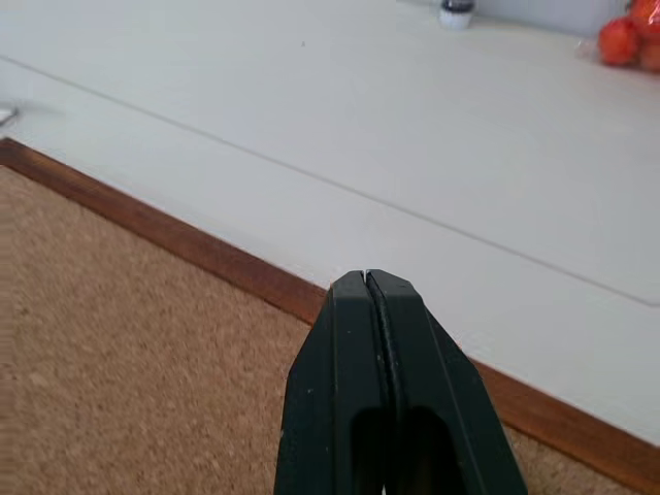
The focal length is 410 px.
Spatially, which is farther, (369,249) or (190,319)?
(369,249)

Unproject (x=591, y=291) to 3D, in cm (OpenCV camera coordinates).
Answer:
(13.3, 2.1, 19.8)

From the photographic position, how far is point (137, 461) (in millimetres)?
126

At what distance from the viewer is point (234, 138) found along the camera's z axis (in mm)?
282

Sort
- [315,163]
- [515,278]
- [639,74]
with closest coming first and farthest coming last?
[515,278], [315,163], [639,74]

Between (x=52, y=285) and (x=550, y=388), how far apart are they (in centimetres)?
21.3

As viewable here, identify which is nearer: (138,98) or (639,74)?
(138,98)

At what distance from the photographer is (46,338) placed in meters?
0.156

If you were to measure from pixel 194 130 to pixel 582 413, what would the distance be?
0.904 ft

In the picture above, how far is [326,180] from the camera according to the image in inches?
9.93

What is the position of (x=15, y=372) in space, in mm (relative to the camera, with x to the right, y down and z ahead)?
(-112, 45, 146)

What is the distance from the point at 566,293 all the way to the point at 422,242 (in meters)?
0.074

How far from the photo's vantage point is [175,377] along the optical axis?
0.146 meters

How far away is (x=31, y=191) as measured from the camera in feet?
0.721

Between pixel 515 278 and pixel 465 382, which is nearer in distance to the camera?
pixel 465 382

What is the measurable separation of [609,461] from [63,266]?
22.6 centimetres

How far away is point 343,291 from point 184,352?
3.89 inches

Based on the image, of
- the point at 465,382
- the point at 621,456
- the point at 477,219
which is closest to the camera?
the point at 465,382

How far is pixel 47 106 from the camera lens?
306 millimetres

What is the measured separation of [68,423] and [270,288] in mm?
85

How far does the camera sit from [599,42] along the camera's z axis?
1.289 feet

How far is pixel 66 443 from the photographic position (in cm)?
12.9

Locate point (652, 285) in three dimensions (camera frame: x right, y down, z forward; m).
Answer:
(0.165, 0.018, 0.200)
